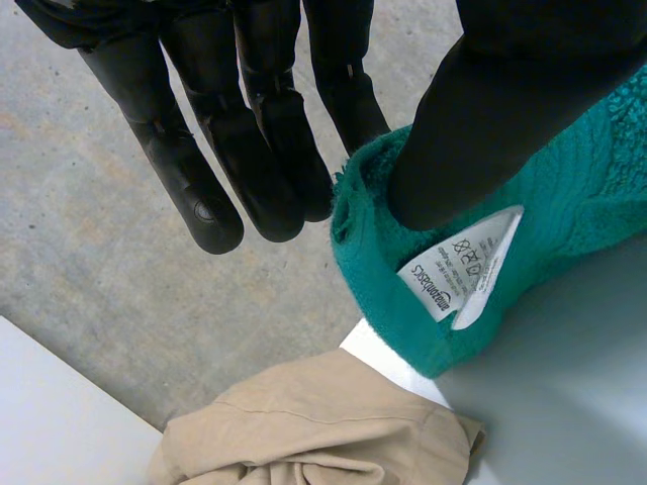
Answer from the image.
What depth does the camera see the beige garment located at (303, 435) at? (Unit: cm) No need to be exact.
approx. 29cm
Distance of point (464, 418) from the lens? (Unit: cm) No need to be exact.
approx. 26cm
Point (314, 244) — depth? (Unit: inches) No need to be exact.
approx. 25in
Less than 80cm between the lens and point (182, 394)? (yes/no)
yes
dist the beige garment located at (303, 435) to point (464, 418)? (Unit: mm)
approx. 113mm
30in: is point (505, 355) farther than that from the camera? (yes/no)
no
